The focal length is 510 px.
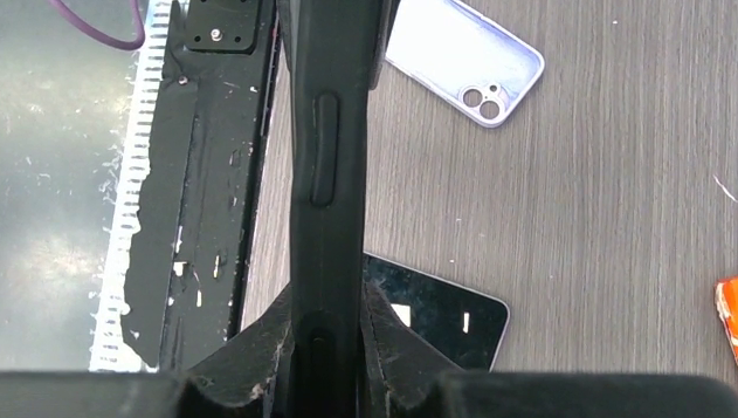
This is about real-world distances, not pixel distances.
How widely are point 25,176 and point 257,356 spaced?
0.509 metres

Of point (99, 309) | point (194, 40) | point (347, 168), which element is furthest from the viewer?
point (194, 40)

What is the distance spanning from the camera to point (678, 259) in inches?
15.68

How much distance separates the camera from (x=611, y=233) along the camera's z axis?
40.8 centimetres

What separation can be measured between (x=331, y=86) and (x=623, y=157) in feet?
1.298

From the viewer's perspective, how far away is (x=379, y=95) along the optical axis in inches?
17.79

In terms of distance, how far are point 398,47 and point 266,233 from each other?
0.201m

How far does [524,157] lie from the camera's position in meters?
0.427

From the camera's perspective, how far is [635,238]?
0.405 m

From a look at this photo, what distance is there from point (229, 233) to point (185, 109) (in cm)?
12.6

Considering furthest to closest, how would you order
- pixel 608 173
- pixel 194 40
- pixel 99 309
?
pixel 194 40, pixel 99 309, pixel 608 173

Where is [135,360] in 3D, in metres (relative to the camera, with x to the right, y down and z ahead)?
(-0.209, 0.135, 0.433)

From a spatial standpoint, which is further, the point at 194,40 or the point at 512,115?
the point at 194,40

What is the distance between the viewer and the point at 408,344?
0.095 m

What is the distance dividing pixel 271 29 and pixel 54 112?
9.15 inches

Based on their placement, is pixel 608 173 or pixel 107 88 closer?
pixel 608 173

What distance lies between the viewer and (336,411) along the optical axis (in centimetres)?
9.0

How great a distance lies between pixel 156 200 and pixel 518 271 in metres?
0.325

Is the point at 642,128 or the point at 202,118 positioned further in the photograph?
the point at 202,118

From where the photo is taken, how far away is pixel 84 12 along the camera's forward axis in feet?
1.653

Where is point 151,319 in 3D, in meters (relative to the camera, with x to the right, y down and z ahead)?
(-0.195, 0.098, 0.437)

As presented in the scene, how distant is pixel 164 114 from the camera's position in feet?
1.543

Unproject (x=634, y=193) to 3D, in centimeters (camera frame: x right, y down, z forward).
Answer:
(21.0, -1.1, 41.1)
